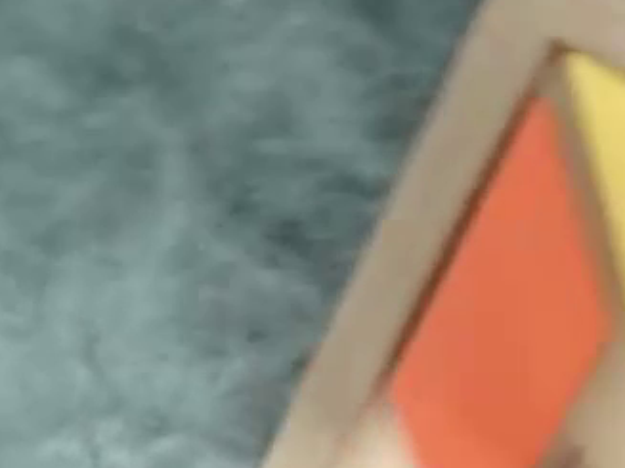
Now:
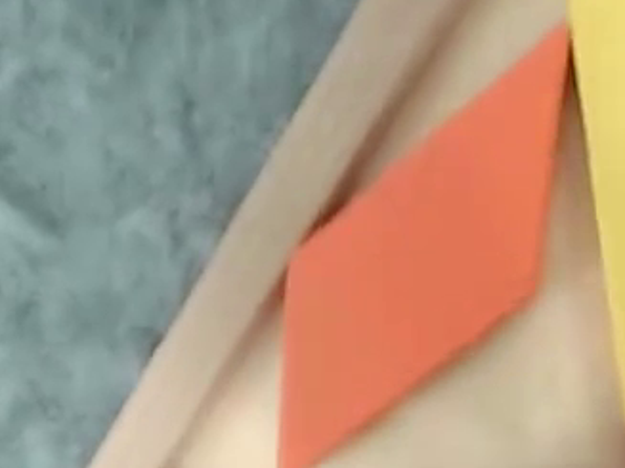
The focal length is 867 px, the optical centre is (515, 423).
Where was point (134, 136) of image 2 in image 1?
[48, 365]
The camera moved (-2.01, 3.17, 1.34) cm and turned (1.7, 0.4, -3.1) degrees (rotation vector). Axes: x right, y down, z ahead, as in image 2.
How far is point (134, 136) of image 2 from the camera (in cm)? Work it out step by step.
In image 1: (48, 365)
Lens distortion: small
Without the rotation = (48, 365) rotated by (-1.7, -0.4, 3.1) degrees = (44, 365)
Shift in y = 365 − 136 = 229 px
Pixels from centre = 365 − 423 = -58 px
Depth = (focal length × move down − pixels from centre × move ahead) ÷ shift = (867 × 3.17 − (-58) × 1.34) ÷ 229 = (2748.39 − (-77.72)) ÷ 229 = 2826.11 ÷ 229 = 12.3 cm
